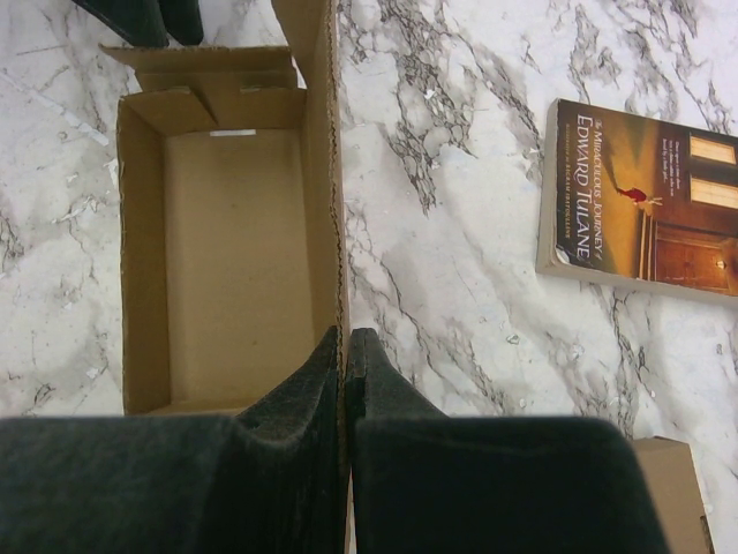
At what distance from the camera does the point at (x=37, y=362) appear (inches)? 10.6in
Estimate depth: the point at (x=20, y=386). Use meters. 0.266m
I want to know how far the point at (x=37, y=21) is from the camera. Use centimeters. 30.8cm
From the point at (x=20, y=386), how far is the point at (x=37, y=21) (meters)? 0.244m
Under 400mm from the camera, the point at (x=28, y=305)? yes
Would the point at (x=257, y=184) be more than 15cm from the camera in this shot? yes
